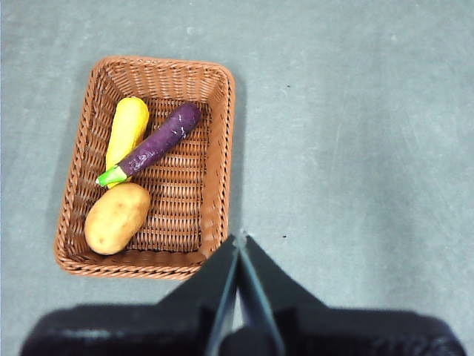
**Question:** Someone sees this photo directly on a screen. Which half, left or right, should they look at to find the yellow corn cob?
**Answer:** left

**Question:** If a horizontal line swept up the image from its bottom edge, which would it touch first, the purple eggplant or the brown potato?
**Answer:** the brown potato

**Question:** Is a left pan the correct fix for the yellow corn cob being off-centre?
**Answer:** yes

